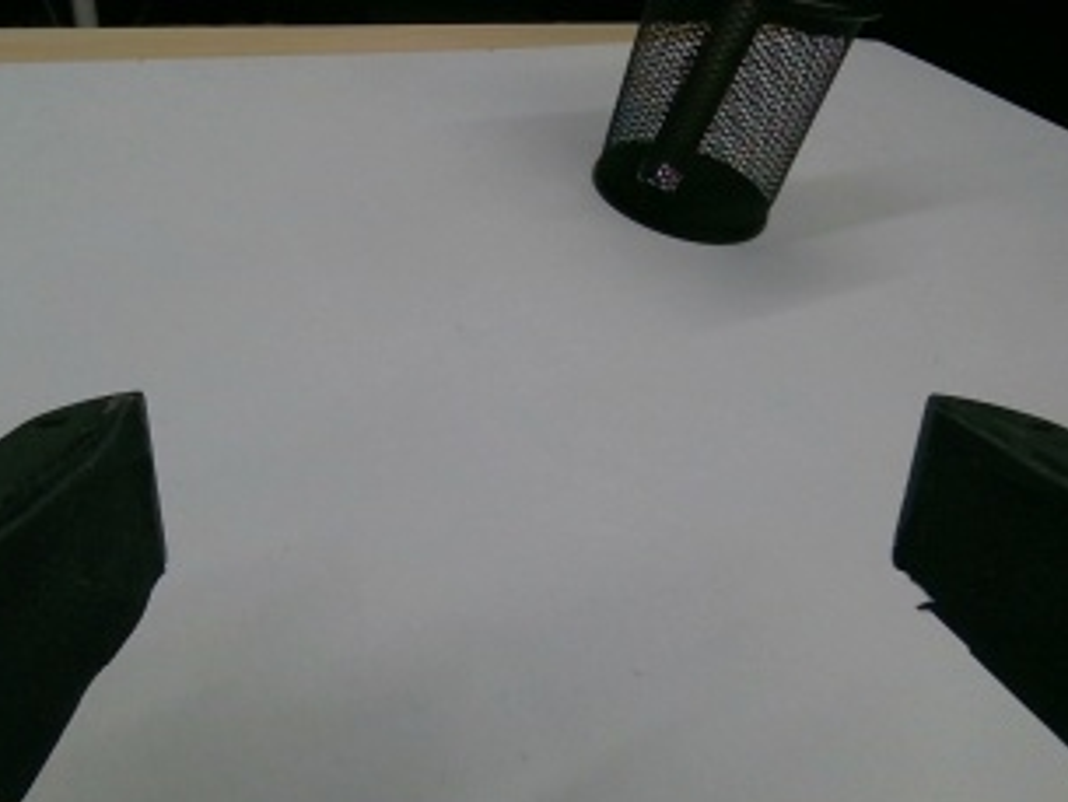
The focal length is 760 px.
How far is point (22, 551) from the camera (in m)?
0.066
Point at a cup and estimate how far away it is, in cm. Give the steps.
Position in the image: (723, 117)
Opposite edges: (630, 49), (804, 140)
Apparent size = sqrt((804 - 630)^2 + (140 - 49)^2) = 196 px
Real size: about 8.0 cm
Distance = focal length * real size / apparent size = 760 * 8.0 / 196 = 31.0 cm
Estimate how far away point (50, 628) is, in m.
0.070
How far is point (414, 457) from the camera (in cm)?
21.3
